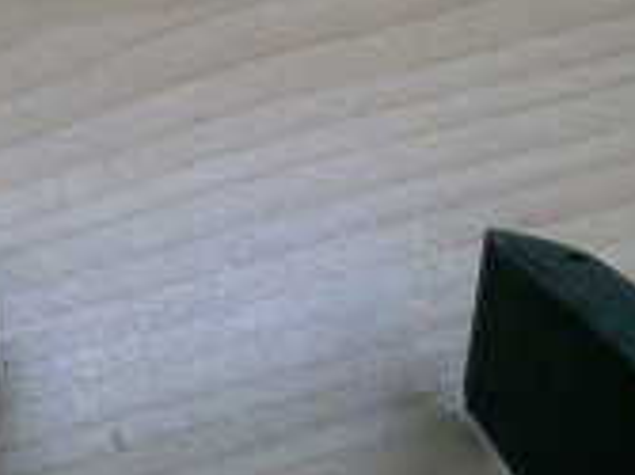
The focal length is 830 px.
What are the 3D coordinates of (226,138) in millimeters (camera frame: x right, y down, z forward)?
(-15, -16, 130)

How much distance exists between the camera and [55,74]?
12.9 centimetres

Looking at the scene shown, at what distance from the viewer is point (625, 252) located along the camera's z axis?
136 mm

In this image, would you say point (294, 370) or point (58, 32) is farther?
point (58, 32)

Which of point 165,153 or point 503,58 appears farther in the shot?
point 503,58

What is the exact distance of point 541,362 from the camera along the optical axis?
0.282 ft

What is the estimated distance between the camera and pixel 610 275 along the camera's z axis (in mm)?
88

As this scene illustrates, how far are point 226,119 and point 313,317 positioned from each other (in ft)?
0.118

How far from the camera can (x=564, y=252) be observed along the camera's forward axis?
0.304 ft

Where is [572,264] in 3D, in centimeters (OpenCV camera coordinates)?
(2.5, 0.3, 9.0)

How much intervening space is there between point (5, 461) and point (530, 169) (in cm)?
9.2

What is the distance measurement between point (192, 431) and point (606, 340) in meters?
0.052

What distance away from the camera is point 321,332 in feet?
0.384

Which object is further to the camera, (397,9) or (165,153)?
(397,9)

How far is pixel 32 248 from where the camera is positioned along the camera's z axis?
0.113m

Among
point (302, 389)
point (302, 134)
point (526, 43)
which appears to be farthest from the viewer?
point (526, 43)

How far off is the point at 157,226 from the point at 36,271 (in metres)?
0.019

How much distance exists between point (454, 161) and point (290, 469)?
58mm

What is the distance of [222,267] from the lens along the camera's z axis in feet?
0.388

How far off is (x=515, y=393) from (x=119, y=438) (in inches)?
1.86

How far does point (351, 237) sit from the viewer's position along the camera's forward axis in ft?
0.414

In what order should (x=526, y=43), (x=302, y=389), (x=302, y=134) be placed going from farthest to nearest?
(x=526, y=43), (x=302, y=134), (x=302, y=389)

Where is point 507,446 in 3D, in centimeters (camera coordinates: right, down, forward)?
(2.0, 2.3, 9.5)
